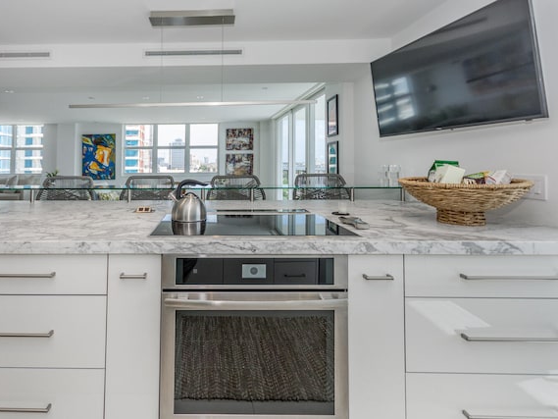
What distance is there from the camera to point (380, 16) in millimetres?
2980

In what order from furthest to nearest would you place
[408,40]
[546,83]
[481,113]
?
[408,40] → [481,113] → [546,83]

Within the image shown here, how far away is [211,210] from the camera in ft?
6.14

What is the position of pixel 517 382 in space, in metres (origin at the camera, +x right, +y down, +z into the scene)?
(0.69, 0.50, 1.03)

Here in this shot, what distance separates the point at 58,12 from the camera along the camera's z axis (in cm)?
288

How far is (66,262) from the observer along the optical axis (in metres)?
1.02

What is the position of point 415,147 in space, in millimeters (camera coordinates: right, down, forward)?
(1078, -489, 2804)

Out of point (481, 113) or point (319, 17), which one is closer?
point (481, 113)

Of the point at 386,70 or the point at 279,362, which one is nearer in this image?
the point at 279,362

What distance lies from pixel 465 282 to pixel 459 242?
0.12 meters

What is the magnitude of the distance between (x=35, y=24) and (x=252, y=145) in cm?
656

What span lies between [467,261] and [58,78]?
452 centimetres

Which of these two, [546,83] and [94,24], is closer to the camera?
[546,83]

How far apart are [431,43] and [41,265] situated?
2.31m

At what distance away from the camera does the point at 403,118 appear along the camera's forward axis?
2599mm

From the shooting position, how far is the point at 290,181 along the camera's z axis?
7.22m

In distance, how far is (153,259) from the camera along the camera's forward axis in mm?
1036

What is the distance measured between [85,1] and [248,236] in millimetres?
2704

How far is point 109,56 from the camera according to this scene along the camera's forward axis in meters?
3.59

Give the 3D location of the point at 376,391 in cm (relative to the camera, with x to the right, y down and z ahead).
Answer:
(28, 53, 104)

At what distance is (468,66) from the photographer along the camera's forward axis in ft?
6.12

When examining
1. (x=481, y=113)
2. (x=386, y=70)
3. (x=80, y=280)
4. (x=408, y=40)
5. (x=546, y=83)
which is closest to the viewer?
(x=80, y=280)

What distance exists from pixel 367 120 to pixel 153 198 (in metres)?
2.52
